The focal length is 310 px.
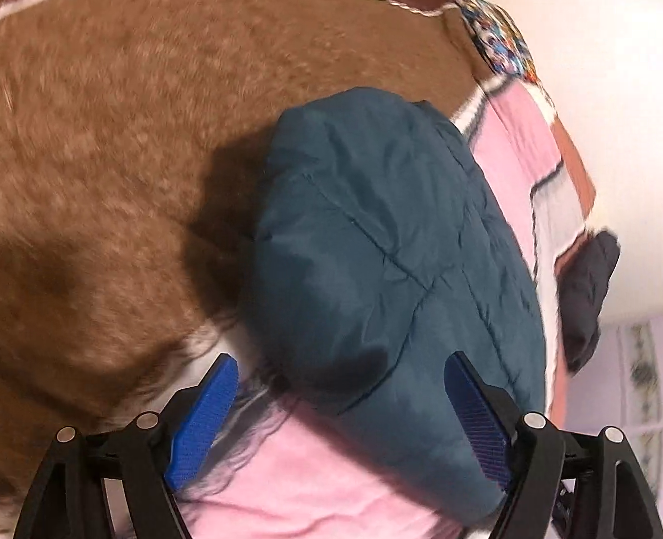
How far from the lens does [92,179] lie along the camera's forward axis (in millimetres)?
108

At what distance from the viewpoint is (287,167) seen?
124mm

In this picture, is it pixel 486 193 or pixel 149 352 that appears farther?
pixel 486 193

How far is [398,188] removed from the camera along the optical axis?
153 millimetres

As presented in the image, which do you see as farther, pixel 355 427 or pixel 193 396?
pixel 355 427

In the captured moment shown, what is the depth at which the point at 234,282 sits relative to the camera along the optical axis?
150 millimetres

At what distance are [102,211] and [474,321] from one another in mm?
212

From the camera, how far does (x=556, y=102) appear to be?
94.7 centimetres

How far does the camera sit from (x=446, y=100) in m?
0.445

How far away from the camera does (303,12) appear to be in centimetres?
23.2

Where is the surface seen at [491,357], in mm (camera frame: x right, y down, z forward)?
(110, 60, 186)

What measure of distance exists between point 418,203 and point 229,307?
113 millimetres

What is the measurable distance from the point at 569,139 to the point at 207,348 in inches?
59.83

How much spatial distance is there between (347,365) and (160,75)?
18.5 centimetres

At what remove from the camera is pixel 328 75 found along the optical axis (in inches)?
9.17

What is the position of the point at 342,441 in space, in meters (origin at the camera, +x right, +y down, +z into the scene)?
(0.006, 0.109, 0.176)

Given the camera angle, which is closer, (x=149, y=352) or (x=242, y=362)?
(x=149, y=352)

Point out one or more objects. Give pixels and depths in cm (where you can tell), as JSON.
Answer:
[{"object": "folded teal puffer jacket", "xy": [393, 261], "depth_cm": 14.3}, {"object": "striped blanket", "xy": [66, 176]}]
